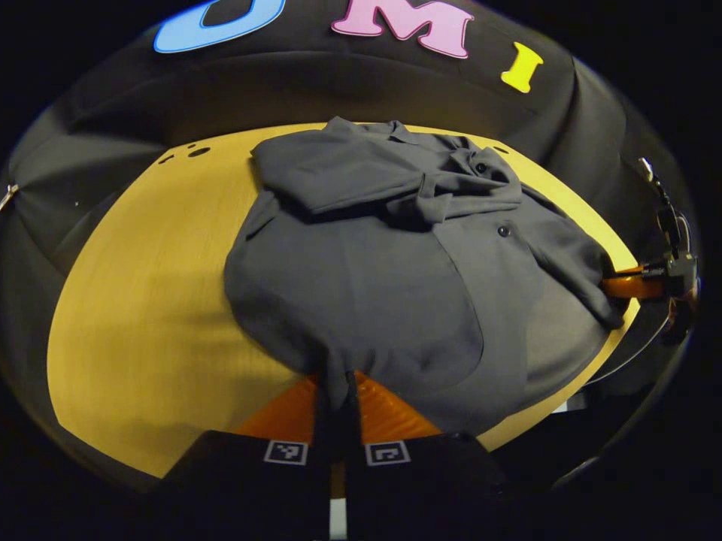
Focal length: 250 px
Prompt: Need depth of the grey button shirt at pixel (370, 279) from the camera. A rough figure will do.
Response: 18 centimetres

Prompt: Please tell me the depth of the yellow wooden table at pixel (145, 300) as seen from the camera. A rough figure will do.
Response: 15 centimetres

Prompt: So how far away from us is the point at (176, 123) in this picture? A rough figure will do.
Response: 36 centimetres

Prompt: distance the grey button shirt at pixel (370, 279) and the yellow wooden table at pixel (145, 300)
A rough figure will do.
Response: 20 centimetres

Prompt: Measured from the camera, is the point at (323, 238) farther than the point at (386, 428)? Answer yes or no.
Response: Yes

